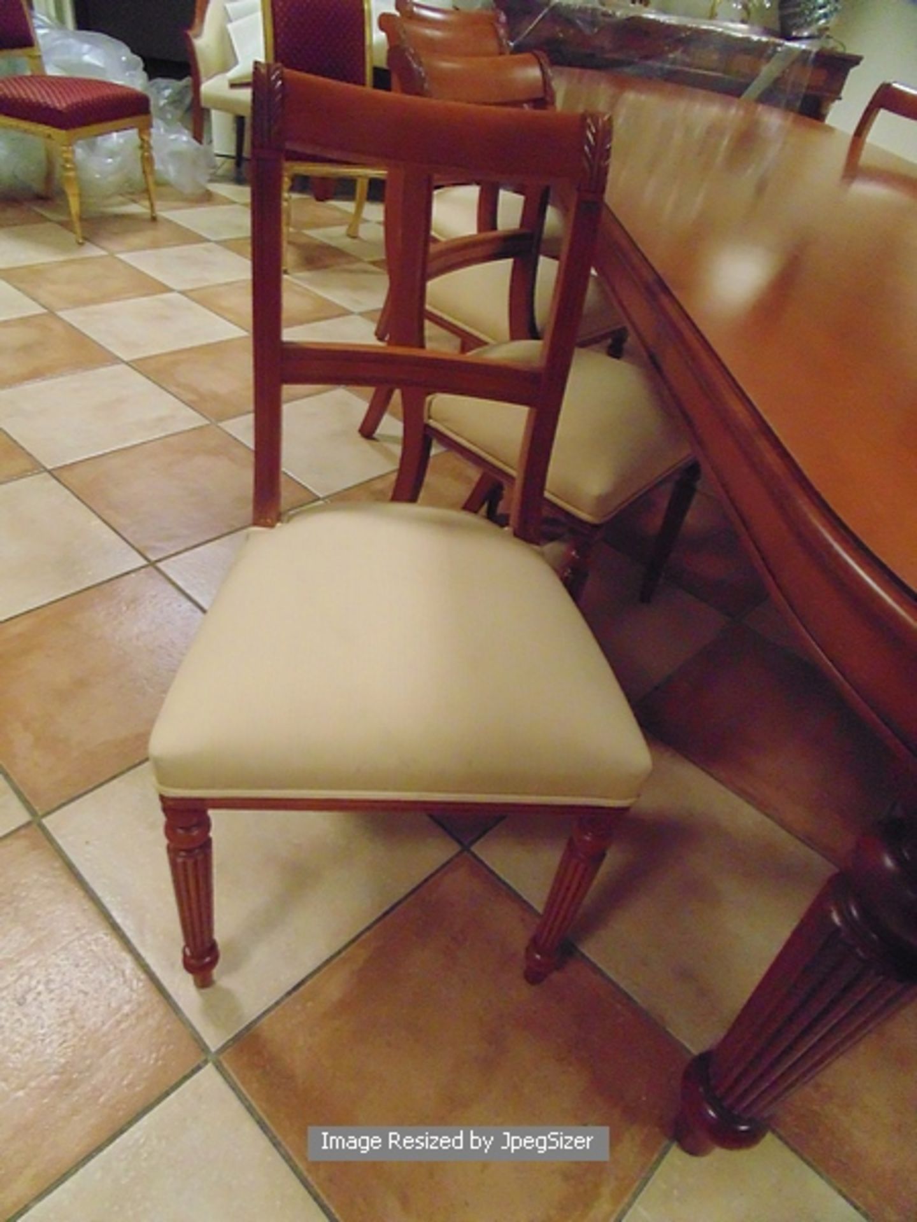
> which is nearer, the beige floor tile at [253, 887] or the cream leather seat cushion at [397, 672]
the cream leather seat cushion
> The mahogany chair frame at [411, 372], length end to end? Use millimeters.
984 mm
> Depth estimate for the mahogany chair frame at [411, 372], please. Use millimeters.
1116 mm
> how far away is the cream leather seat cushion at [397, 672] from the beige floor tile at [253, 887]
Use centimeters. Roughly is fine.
48 cm
